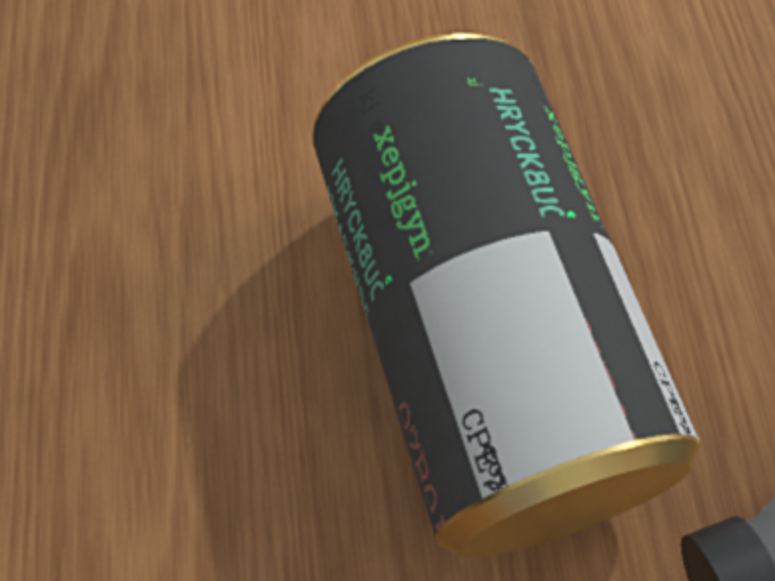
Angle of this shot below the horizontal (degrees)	66 deg
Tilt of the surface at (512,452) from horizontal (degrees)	23 deg
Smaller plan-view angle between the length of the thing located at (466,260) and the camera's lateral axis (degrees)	73 deg
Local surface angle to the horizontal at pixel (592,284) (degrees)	34 deg
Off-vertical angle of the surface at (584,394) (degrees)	80 deg
